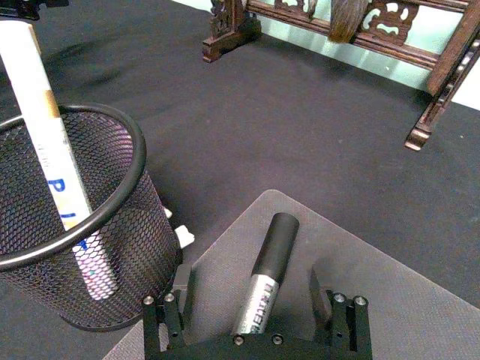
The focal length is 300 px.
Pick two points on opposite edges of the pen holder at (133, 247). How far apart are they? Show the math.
Physical size ≈ 12.4 cm
Edge pixels: (90, 105), (90, 329)
Size in the image = 329 - 105 = 224 px
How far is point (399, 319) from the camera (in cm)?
16.9
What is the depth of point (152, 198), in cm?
14.4
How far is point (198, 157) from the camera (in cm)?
25.9
